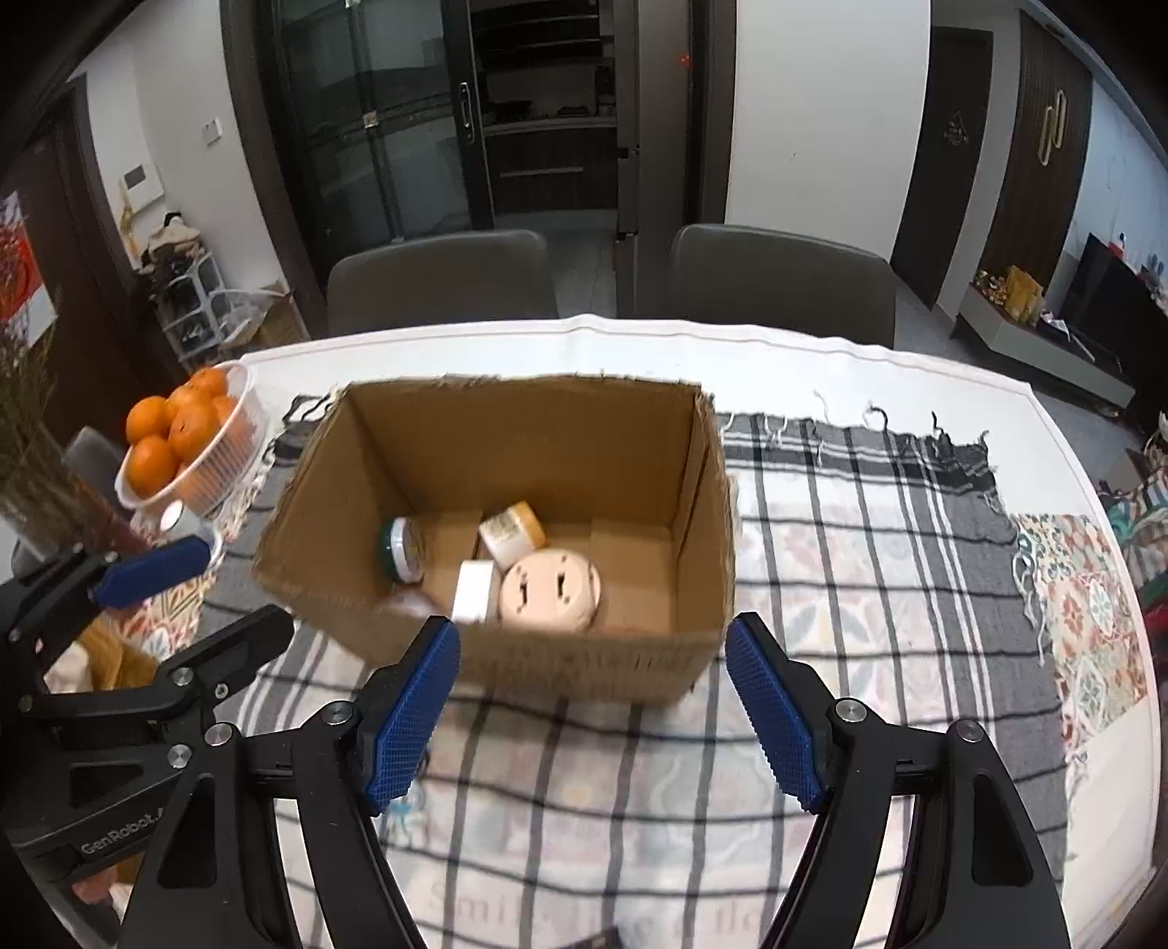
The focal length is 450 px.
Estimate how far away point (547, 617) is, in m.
0.277
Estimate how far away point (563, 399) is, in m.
0.257
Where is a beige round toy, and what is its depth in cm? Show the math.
Location: (549, 591)
Endpoints: (502, 583), (599, 595)
Size in the image = sqrt((599 - 502)^2 + (595 - 583)^2) = 98 px
Actual size: about 6.7 cm
Distance = focal length * actual size / size in the image = 450 * 6.7 / 98 = 30.8 cm
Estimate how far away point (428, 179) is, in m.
1.118
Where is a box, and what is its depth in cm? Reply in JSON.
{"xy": [618, 466], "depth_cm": 29.9}
